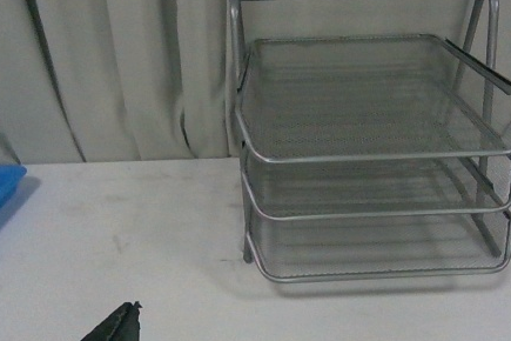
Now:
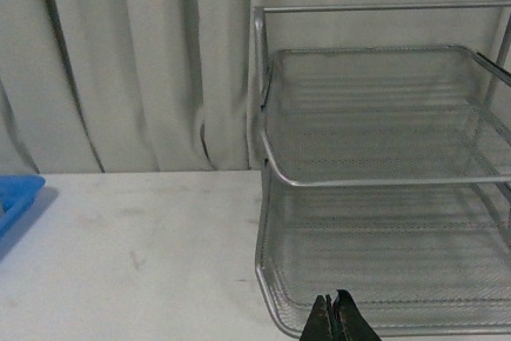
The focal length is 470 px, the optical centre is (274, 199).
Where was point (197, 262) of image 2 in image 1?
[179, 245]
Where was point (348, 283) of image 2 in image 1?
[323, 257]
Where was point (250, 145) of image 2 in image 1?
[230, 132]
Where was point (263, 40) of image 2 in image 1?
[239, 27]
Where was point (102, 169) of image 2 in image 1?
[84, 159]
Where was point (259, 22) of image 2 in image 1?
[234, 10]
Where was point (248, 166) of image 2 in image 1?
[228, 153]
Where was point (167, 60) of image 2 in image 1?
[146, 49]
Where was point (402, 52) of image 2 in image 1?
[374, 40]
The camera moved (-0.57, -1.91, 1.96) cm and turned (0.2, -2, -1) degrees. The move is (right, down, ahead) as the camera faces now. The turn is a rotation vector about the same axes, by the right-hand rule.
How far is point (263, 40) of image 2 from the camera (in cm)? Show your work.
Same point in image 1: (239, 27)
Lens distortion: small
Without the rotation = (239, 27) rotated by (-0.2, 2, 1) degrees = (258, 29)
Shift in y = 29 − 40 = -11 px
Pixels from centre = 29 − 199 = -170 px
Depth = (focal length × move down − pixels from centre × move ahead) ÷ shift = (470 × (-1.91) − (-170) × 1.96) ÷ (-11) = (-897.7 − (-333.2)) ÷ (-11) = -564.5 ÷ (-11) = 51.3 cm
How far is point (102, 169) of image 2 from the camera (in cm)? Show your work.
Same point in image 1: (84, 159)
Lens distortion: small
Without the rotation = (84, 159) rotated by (-0.2, 2, 1) degrees = (104, 158)
Shift in y = 158 − 169 = -11 px
Pixels from centre = 158 − 199 = -41 px
Depth = (focal length × move down − pixels from centre × move ahead) ÷ shift = (470 × (-1.91) − (-41) × 1.96) ÷ (-11) = (-897.7 − (-80.36)) ÷ (-11) = -817.34 ÷ (-11) = 74.3 cm
